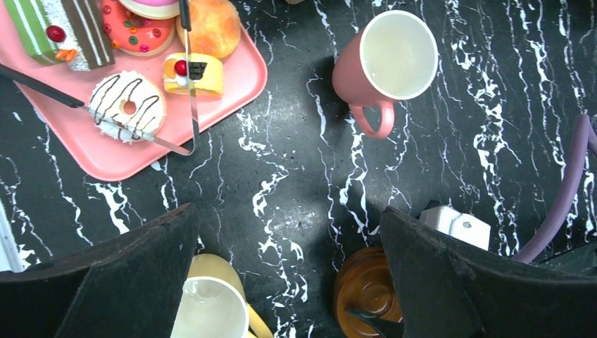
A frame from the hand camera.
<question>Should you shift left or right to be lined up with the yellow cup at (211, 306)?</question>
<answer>left</answer>
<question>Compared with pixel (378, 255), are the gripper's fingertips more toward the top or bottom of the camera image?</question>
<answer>Top.</answer>
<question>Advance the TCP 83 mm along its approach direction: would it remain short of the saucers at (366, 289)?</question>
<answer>Nope.</answer>
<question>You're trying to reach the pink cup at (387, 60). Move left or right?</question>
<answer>right</answer>
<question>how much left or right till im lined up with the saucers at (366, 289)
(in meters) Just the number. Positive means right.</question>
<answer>+0.089</answer>
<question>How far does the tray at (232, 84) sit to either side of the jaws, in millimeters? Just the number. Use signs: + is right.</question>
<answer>-66</answer>
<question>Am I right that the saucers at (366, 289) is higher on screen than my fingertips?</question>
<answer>Nope.</answer>
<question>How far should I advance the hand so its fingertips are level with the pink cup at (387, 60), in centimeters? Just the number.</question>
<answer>20.8</answer>
